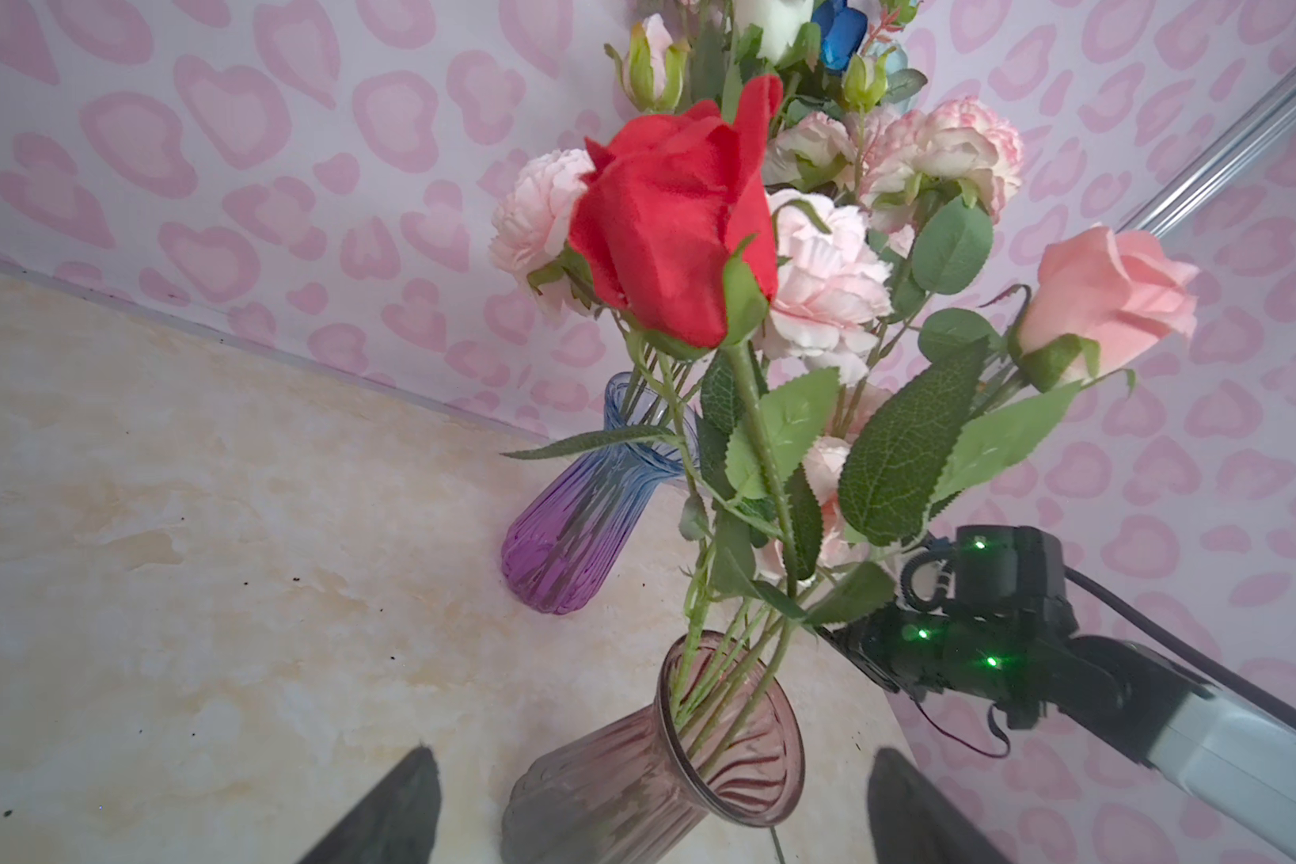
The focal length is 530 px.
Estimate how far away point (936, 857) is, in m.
0.073
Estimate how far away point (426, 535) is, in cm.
50.1
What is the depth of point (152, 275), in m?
0.486
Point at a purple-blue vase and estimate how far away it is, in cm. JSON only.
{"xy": [566, 539], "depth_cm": 48.4}
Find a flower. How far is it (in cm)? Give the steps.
Position in the image: (671, 206)
Edge pixels: (577, 206), (768, 212)
Size in pixels = √((768 − 577)² + (212 − 206)²) = 191 px
Actual size ≈ 4.4 cm
Distance = focal length × actual size ÷ size in pixels = 530 × 4.4 ÷ 191 = 12.2 cm
